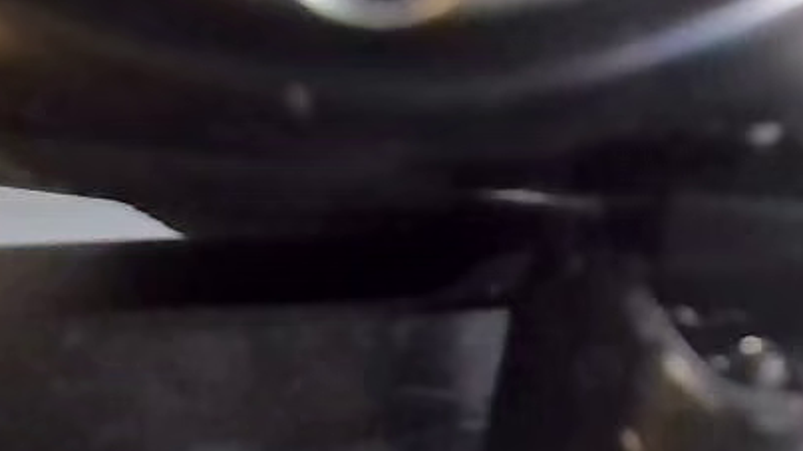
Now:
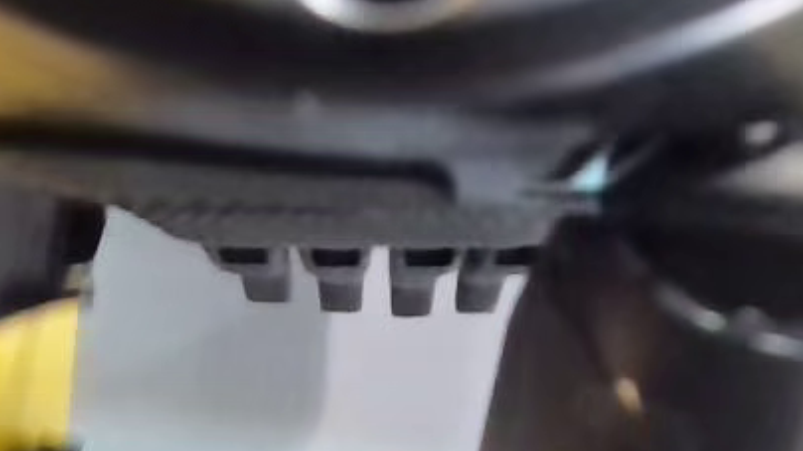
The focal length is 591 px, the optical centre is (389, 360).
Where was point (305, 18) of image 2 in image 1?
moved
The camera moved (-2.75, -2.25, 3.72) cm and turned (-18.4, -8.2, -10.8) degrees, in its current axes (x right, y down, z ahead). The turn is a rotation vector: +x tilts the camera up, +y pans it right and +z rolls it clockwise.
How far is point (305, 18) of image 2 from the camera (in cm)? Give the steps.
Same point in image 1: it moved, so can't triangulate
Depth by eye ≈ 3.9 cm
